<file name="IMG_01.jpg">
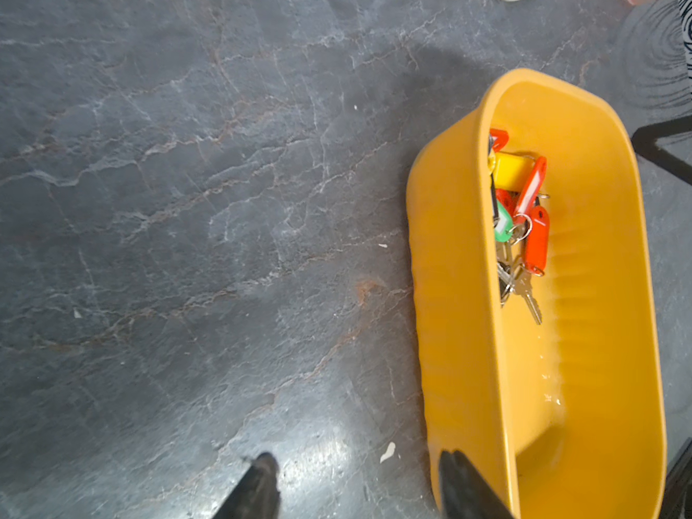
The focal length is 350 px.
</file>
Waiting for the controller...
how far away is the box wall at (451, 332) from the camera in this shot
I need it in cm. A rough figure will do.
roughly 17 cm

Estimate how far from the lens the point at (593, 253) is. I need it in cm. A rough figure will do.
roughly 24 cm

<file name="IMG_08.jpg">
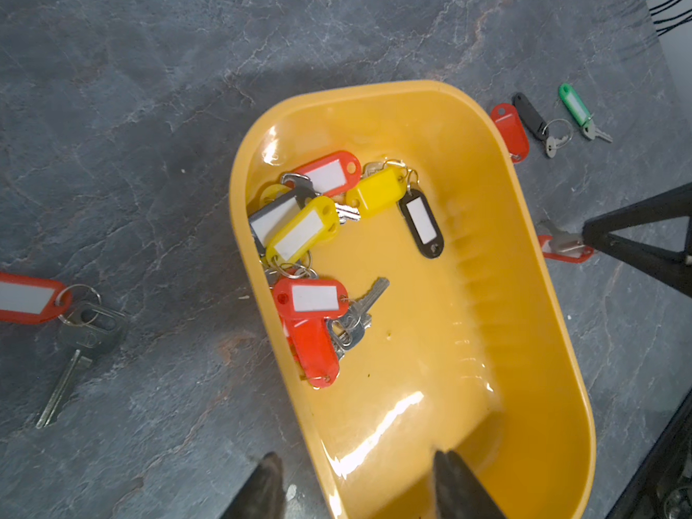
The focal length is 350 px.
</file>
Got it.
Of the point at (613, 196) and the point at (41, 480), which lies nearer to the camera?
the point at (41, 480)

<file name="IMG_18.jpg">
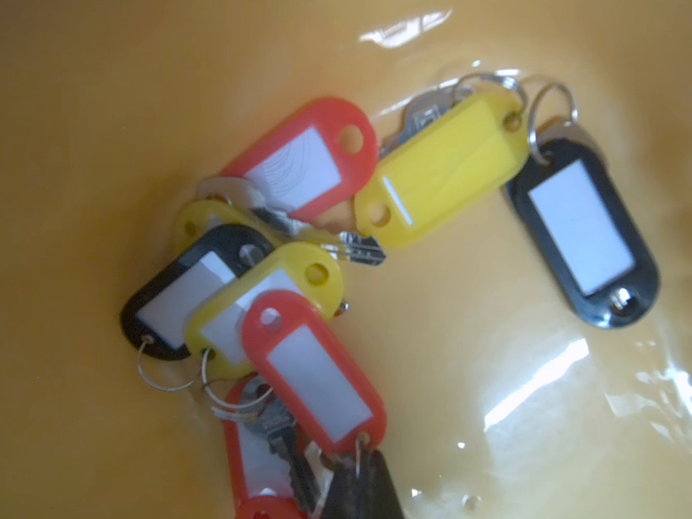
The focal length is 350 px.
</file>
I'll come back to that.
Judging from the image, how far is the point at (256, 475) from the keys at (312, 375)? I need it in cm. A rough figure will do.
roughly 3 cm

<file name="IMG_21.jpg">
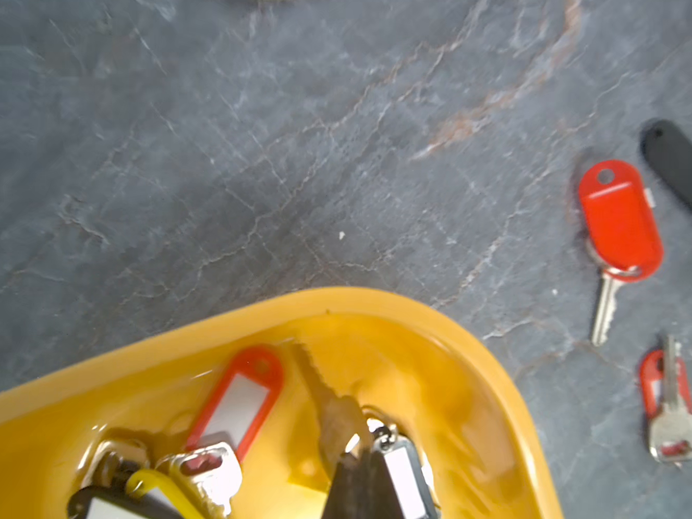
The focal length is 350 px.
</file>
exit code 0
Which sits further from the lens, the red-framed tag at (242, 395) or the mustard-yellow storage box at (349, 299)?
the red-framed tag

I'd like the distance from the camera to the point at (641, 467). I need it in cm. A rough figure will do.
roughly 15 cm

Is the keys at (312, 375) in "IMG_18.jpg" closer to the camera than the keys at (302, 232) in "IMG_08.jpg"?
yep

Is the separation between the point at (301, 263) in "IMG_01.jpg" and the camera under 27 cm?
yep

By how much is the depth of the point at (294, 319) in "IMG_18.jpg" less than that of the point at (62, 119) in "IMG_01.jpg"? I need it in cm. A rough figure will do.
4 cm

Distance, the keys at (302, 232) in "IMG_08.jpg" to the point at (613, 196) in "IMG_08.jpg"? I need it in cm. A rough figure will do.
roughly 35 cm

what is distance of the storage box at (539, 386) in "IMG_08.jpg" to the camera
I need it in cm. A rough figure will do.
roughly 22 cm

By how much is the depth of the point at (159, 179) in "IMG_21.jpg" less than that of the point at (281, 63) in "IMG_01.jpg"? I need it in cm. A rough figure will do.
3 cm

